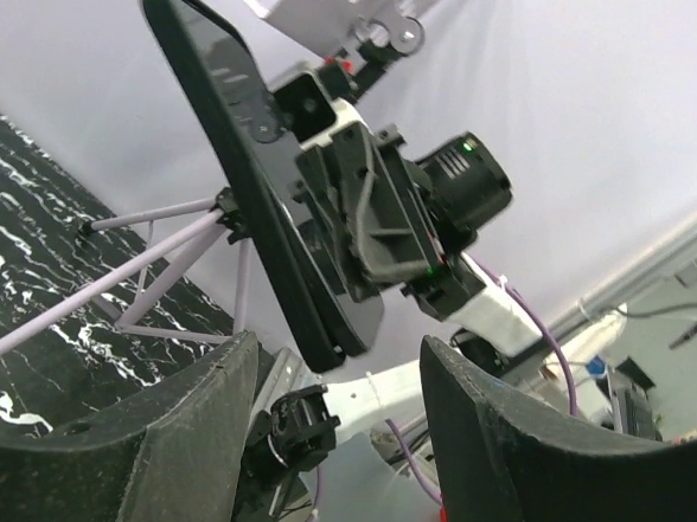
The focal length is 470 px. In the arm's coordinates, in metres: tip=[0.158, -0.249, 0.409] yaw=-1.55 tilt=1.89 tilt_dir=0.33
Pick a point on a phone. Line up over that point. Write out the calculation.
Phone: pixel (211, 59)
Spot straight below the gripper: below the picture
Gap right in the picture ≈ -0.091 m
Gap up in the picture ≈ 0.060 m
Picture right, in the arm's axes = (cos(yaw), sin(yaw)) = (cos(-1.55), sin(-1.55)) = (0.021, -1.000)
Picture up, in the arm's axes = (-sin(yaw), cos(yaw)) = (1.000, 0.021)
Move = gap right * picture right + gap up * picture up = -0.091 * (0.021, -1.000) + 0.060 * (1.000, 0.021) = (0.058, 0.092) m
New position = tip + move = (0.158, -0.249) + (0.058, 0.092) = (0.216, -0.157) m
Length of the move = sqrt(0.058^2 + 0.092^2) = 0.109 m
Lined up to begin with (within 0.02 m)? 0.109 >= 0.02, so no
